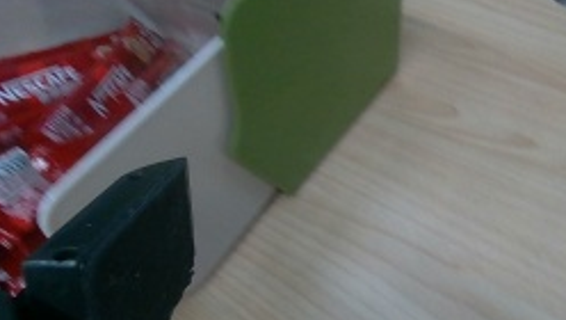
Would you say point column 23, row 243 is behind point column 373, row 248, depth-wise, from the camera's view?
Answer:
no
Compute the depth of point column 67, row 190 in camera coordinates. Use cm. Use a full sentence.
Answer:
Along the camera's viewing axis, point column 67, row 190 is 15.0 centimeters out.
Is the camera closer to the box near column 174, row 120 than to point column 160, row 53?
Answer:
yes
